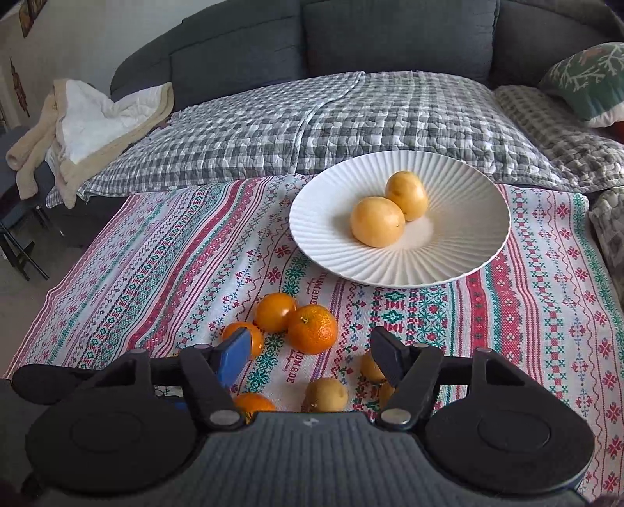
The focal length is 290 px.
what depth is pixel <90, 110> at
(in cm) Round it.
Approx. 93 centimetres
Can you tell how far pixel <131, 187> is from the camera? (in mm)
Approx. 552 millimetres
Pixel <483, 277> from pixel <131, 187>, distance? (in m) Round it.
Approx. 0.67 metres
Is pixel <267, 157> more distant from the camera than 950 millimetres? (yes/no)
No
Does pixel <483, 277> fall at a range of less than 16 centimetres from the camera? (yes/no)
No
